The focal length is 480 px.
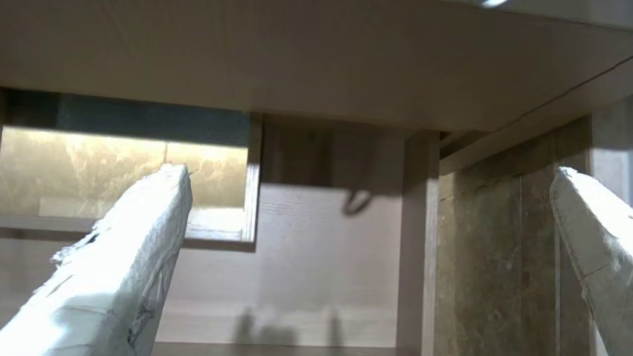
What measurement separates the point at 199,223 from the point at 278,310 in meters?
0.168

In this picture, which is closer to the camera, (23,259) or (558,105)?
(558,105)

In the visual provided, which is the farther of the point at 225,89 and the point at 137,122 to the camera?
the point at 137,122

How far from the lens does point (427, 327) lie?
62.0 cm

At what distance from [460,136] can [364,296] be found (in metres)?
0.271

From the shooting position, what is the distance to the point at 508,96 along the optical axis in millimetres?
409

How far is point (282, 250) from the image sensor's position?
0.692 meters

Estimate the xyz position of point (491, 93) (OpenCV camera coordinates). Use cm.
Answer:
(15.2, -7.3, 40.7)

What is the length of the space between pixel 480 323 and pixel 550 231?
215 mm

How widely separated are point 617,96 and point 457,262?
432 millimetres

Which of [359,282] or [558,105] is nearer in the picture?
[558,105]

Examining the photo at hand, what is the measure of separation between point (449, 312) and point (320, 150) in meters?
0.354

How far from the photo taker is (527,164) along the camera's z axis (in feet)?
1.914

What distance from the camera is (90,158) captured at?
675 millimetres

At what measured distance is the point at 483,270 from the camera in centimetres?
67.7

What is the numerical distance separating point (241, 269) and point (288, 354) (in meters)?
0.139

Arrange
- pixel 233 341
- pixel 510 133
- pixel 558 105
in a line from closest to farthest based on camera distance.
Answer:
pixel 558 105
pixel 510 133
pixel 233 341

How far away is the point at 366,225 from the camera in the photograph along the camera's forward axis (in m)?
0.718

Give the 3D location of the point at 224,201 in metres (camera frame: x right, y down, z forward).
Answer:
(-0.133, 0.034, 0.696)

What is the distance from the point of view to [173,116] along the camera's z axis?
0.695 meters

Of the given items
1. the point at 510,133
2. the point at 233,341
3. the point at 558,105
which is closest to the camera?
the point at 558,105

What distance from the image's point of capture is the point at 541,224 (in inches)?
21.22

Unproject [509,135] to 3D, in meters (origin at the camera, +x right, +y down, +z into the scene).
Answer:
(0.231, -0.051, 0.557)
